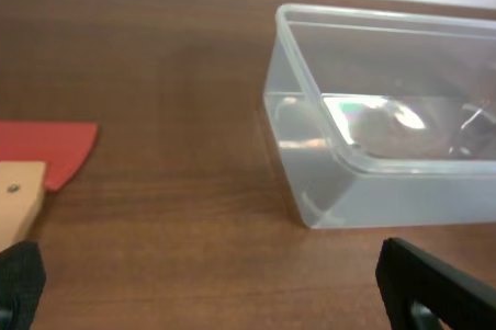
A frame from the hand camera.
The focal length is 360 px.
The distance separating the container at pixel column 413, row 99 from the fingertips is 401 millimeters.
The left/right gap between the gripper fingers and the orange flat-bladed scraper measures 145 millimeters to the left.
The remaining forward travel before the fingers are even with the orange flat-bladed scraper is 173 millimeters.
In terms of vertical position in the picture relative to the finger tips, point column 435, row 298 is further down.
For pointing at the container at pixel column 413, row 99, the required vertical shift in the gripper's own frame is down.
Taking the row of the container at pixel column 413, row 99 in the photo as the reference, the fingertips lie below it.
